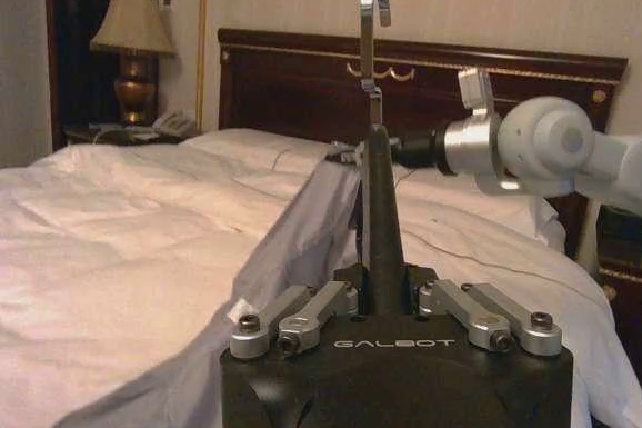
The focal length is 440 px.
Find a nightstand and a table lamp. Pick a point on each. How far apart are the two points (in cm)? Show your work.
Nightstand: at (78, 132), depth ≈ 231.2 cm
Table lamp: at (131, 31), depth ≈ 234.9 cm
Difference across the image ≈ 61.1 cm
Depth difference = 234.9 - 231.2 = 3.7 cm
Distance = sqrt(difference across the image^2 + depth difference^2) = sqrt(61.1^2 + 3.7^2) = 61.2 cm
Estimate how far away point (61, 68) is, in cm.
326.0
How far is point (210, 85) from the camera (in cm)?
258.6
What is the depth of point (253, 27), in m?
2.381
